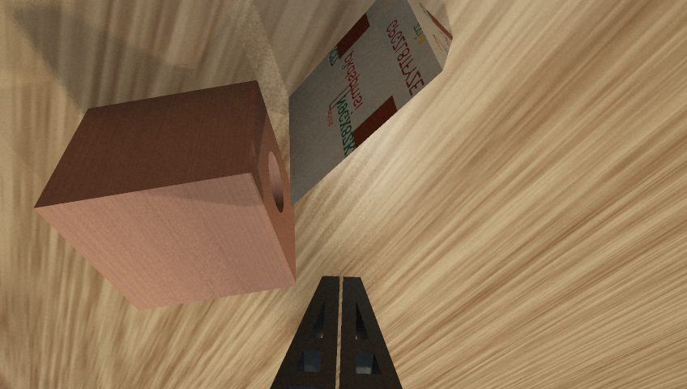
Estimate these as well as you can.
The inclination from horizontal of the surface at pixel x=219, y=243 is 0 deg.
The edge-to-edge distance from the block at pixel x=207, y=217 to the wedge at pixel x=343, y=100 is 0.9 cm.
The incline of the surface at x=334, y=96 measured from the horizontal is 90 deg.
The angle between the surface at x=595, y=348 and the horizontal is 0 deg.
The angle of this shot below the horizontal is 43 deg.
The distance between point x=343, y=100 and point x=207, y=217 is 5.5 cm.
